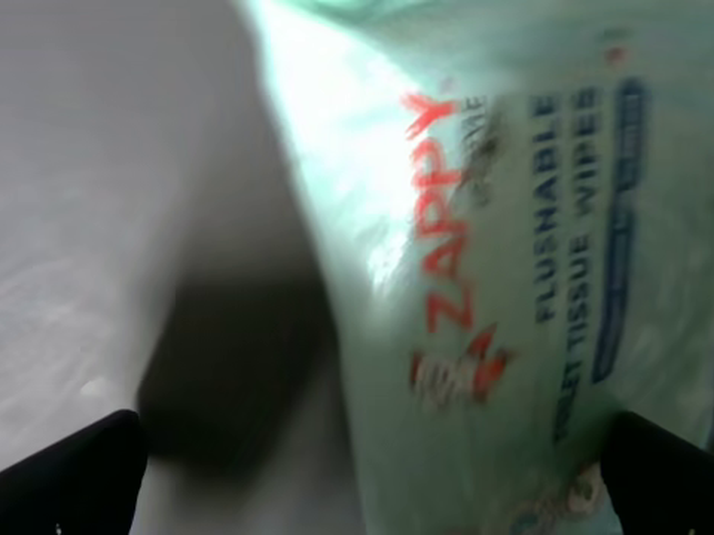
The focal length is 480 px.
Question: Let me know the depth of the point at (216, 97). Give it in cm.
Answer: roughly 9 cm

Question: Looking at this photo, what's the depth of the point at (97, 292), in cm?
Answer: roughly 9 cm

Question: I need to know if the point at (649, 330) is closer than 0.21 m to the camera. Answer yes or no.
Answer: yes

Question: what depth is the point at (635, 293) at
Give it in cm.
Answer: roughly 8 cm

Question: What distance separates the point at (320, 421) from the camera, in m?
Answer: roughly 0.10 m

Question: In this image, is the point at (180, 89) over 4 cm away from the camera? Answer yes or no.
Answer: yes

